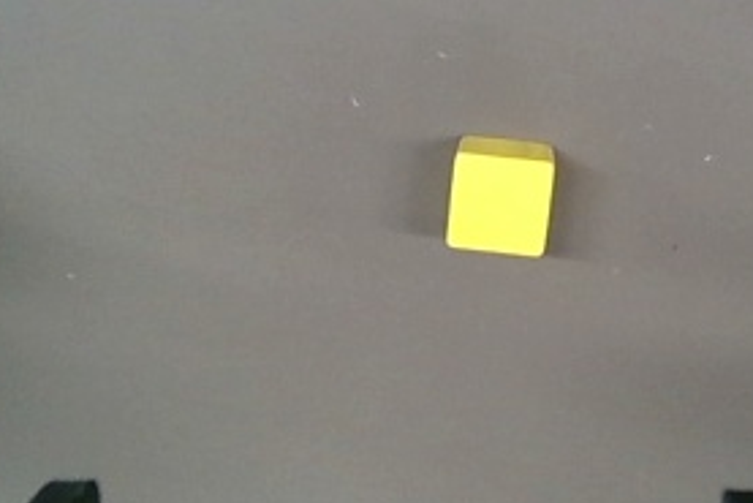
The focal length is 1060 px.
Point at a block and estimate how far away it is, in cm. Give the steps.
Location: (504, 194)
Edge pixels: (450, 190), (553, 202)
Apparent size = √((553 − 450)² + (202 − 190)²) = 104 px
Physical size ≈ 5.1 cm
Depth = focal length × physical size ÷ apparent size = 1060 × 5.1 ÷ 104 = 52.0 cm
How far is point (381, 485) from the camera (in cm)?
61.2
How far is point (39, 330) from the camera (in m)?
0.604
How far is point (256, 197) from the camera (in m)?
0.582
